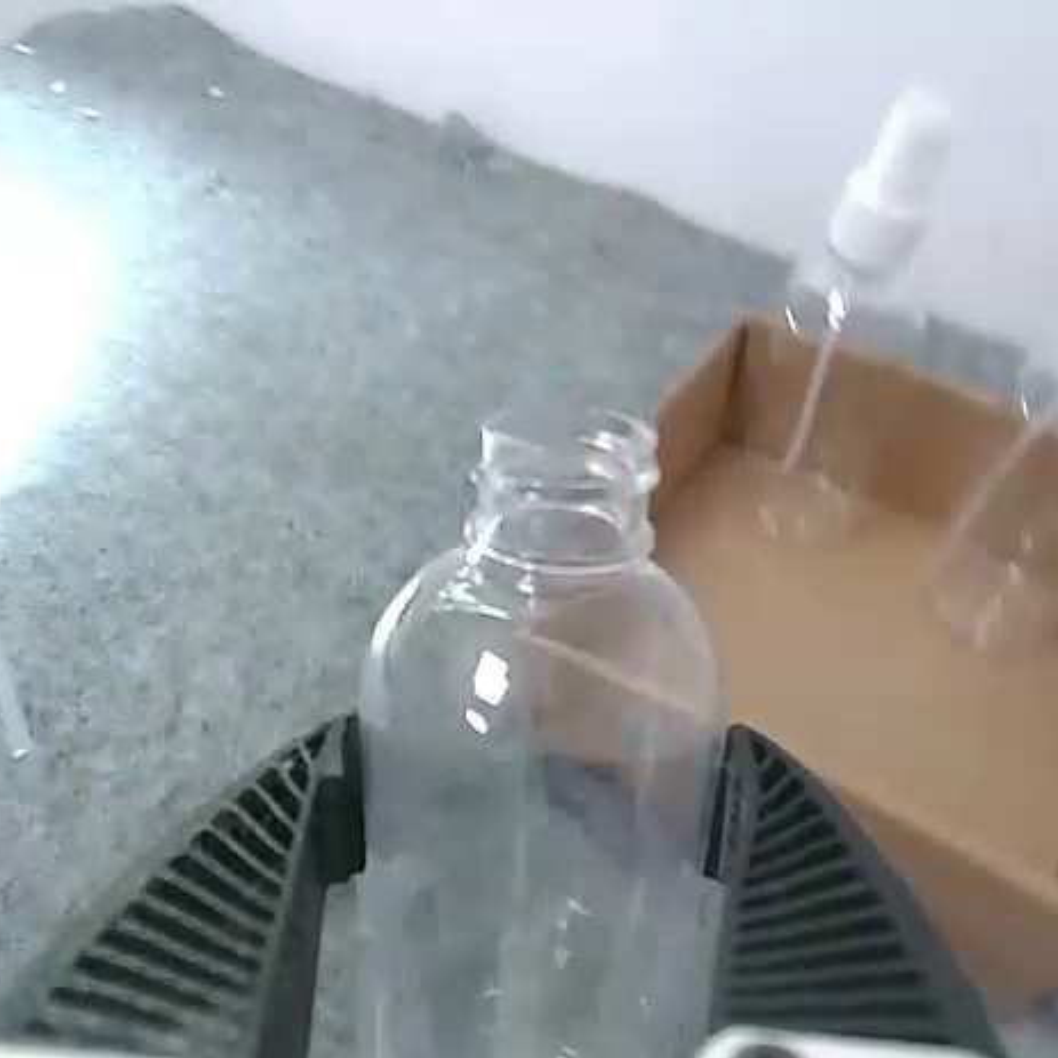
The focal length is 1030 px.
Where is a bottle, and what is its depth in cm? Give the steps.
Location: (544, 702)
Opposite edges: (364, 754), (716, 754)
Apparent size = 716 - 364 = 352 px
True size ≈ 4.2 cm
Distance from the camera = focal length · true size / apparent size = 1030 · 4.2 / 352 = 12.3 cm
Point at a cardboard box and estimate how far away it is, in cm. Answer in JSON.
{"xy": [1006, 778], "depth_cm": 28.0}
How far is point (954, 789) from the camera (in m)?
0.278
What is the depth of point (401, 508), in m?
0.340
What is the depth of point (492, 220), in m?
0.445
